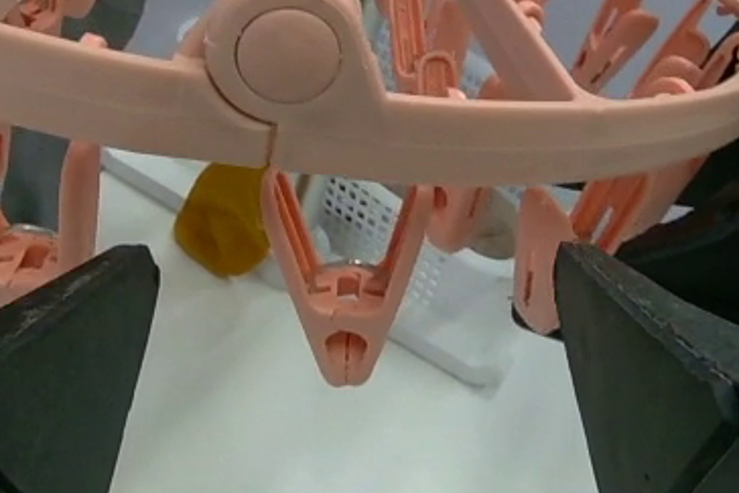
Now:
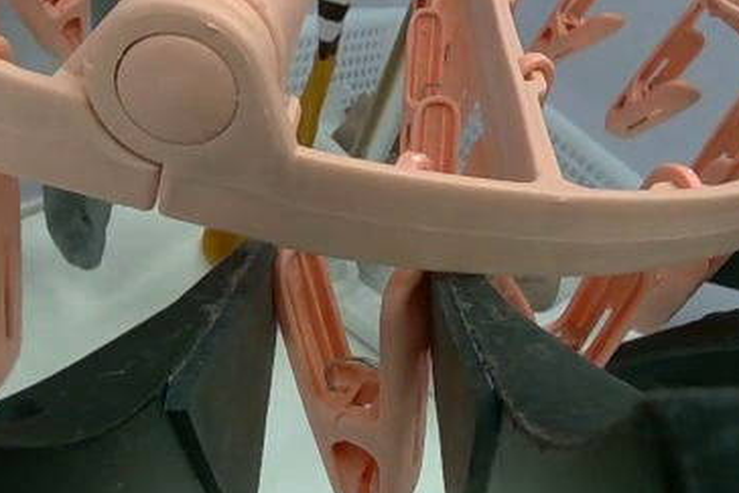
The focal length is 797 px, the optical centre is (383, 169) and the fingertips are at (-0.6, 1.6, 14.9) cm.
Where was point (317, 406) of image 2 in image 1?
[312, 307]
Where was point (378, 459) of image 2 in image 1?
[368, 339]
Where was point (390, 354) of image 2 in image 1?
[405, 255]
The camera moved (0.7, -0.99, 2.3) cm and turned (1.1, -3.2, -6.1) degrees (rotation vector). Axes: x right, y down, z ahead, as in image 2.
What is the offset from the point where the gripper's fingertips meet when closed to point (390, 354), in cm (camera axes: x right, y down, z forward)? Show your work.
Same point in image 1: (405, 255)
Lens distortion: small
With the camera's turn undone = (405, 255) rotated by (-1.1, 3.2, 6.1) degrees = (440, 275)
Disparity in y = 275 - 354 = -79 px
Pixels from centre = 275 - 169 = 106 px
Depth = (focal length * move down - pixels from centre * move ahead) / disparity = (797 * (-0.99) - 106 * 2.3) / (-79) = (-789.03 - 243.8) / (-79) = -1032.83 / (-79) = 13.1 cm
Right of the camera = (x - centre x) * depth / focal length = (390 - 383) * 13.1 / 797 = 0.1 cm
Down from the camera = (y - centre y) * depth / focal length = (354 - 169) * 13.1 / 797 = 3.0 cm
Offset = (right, down, depth) - fingertips = (0.1, 3.0, 13.1) - (-0.6, 1.6, 14.9) = (0.7, 1.4, -1.8) cm
Would the fingertips close on that exact spot? yes
